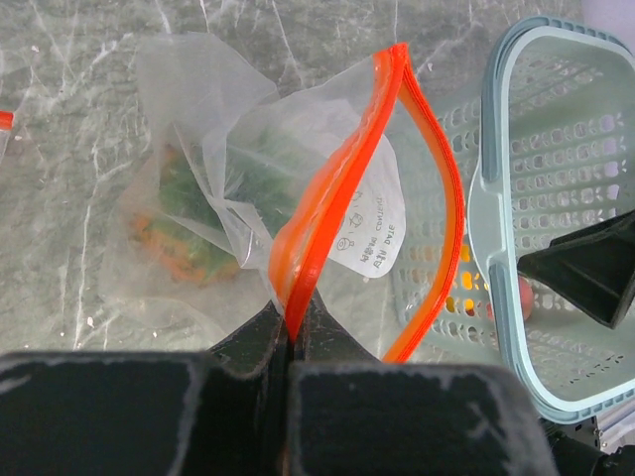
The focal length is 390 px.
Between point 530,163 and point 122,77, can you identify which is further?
point 530,163

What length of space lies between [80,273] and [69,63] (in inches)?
6.42

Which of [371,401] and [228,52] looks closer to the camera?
[371,401]

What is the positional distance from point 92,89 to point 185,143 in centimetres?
7.9

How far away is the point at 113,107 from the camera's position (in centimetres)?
31.1

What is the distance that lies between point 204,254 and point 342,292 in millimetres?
144

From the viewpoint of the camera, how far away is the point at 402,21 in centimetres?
44.5

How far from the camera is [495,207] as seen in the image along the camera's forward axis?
271mm

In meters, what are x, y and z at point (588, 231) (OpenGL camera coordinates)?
(0.219, 0.007, -0.309)

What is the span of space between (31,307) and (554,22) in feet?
1.441

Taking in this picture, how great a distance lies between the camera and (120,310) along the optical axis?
12.14 inches

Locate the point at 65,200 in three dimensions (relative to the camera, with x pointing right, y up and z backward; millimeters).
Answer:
(-192, 30, -294)

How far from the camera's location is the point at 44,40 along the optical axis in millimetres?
292

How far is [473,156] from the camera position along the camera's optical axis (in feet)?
0.995

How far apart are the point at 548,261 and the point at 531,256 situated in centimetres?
1.3

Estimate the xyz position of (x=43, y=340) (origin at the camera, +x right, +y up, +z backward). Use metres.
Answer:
(-0.203, -0.074, -0.285)

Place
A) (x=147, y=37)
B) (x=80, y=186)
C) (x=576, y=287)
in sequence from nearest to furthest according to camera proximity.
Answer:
(x=576, y=287) → (x=80, y=186) → (x=147, y=37)

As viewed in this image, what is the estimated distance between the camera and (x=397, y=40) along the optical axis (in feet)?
1.444

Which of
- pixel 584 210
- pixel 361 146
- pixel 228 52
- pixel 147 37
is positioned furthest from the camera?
pixel 584 210

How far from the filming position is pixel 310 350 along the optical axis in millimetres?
82

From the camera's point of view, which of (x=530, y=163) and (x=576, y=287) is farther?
(x=530, y=163)

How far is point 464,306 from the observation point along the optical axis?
1.074ft
